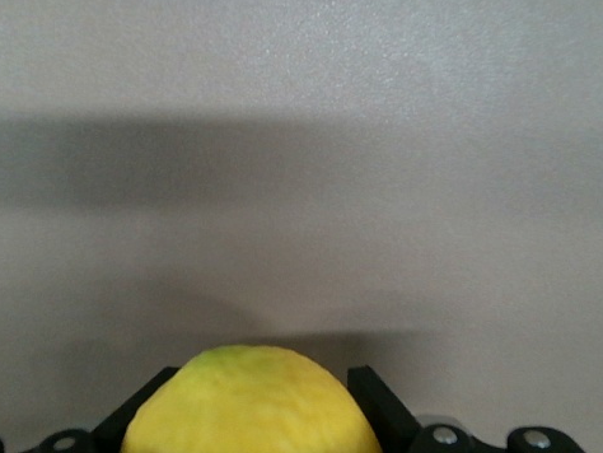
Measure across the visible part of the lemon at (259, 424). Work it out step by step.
Physical size ≈ 5.3 cm
Opposite edges: (130, 424), (368, 424)
Apparent size = 368 - 130 = 238 px
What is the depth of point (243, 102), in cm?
15.2
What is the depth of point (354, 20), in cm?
14.8
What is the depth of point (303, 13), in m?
0.15
